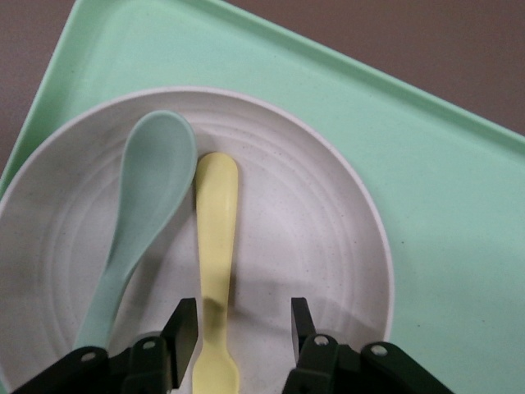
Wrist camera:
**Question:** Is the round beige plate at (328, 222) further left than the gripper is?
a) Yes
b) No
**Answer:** b)

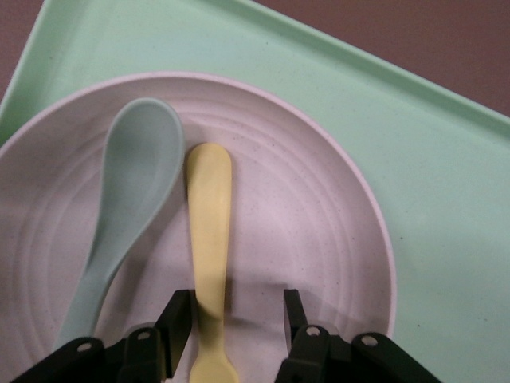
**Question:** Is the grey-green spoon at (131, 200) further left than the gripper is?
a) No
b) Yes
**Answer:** b)

